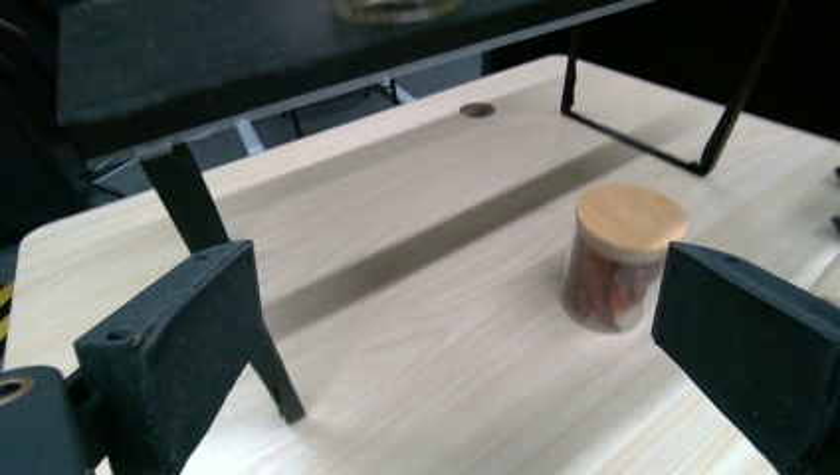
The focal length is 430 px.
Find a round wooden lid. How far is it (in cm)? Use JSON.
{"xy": [630, 220], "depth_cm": 27.5}
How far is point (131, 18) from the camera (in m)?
0.222
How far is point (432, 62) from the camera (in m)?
0.185
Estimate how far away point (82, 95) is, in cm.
14.4
